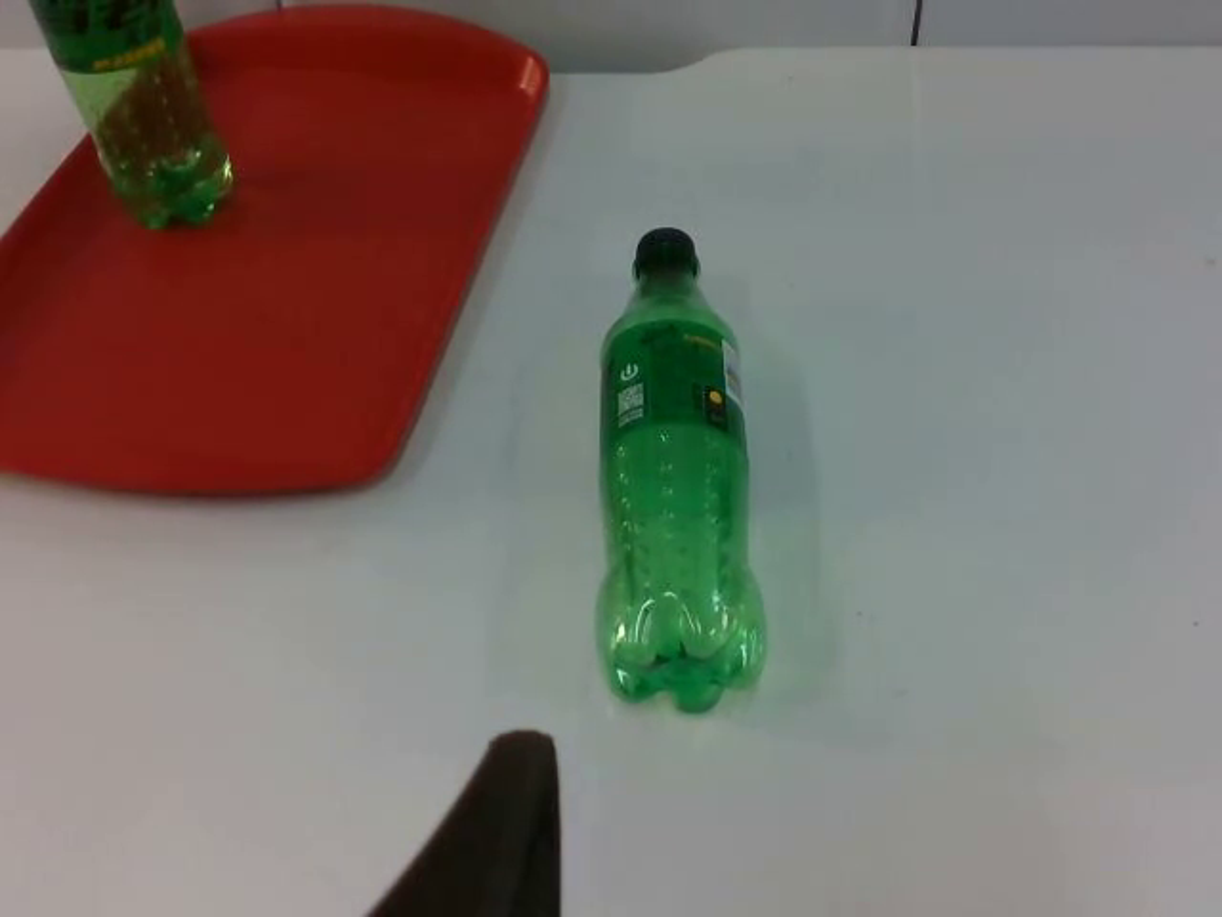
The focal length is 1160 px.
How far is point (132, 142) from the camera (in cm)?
60.2
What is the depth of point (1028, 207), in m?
0.611
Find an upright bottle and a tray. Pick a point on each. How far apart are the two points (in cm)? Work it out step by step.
Upright bottle: pixel (138, 104), depth ≈ 58.5 cm
Tray: pixel (251, 325), depth ≈ 58.9 cm
Gap across the image ≈ 12.2 cm
Depth gap = 58.9 - 58.5 = 0.4 cm
Distance = √(gap across the image² + depth gap²) = √(12.2² + 0.4²) = 12.2 cm
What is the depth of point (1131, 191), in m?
0.614
